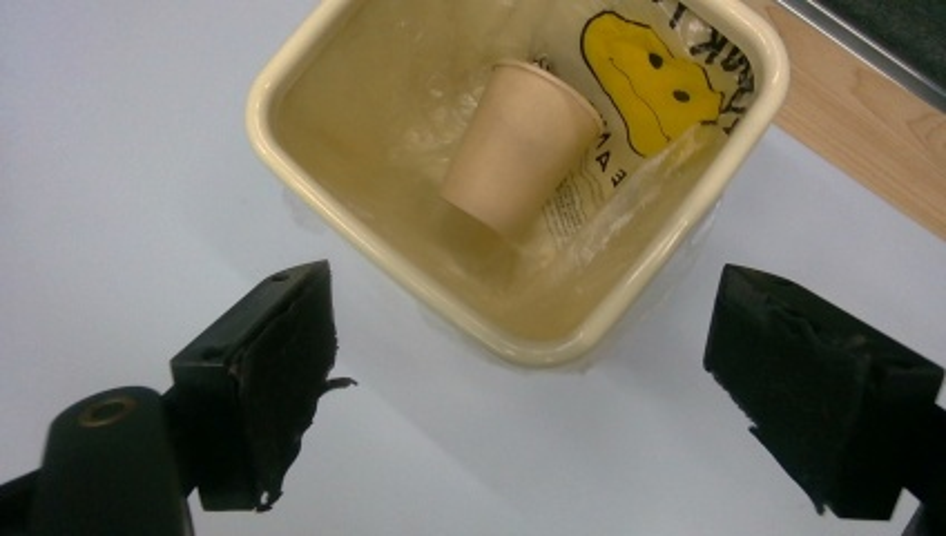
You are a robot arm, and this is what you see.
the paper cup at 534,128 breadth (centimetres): 6
